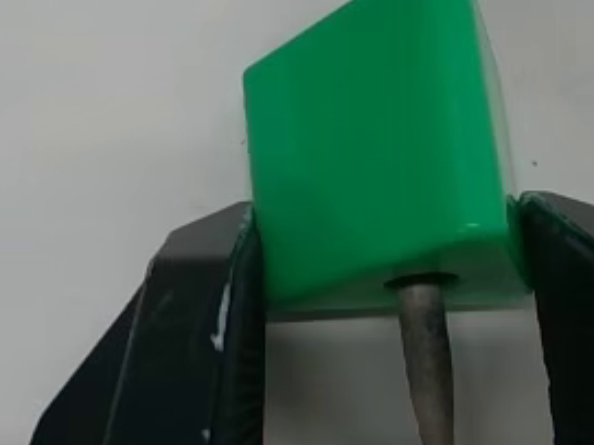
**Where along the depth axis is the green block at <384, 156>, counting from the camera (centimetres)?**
It's 8.4 centimetres away.

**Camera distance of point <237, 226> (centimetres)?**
9.0 centimetres.

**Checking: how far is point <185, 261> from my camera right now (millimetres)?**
Looks like 79 millimetres.

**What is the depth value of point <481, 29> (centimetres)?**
Around 8.7 centimetres.

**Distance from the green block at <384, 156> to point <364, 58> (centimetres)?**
Best guess: 1.2 centimetres.

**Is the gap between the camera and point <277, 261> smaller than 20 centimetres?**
Yes.

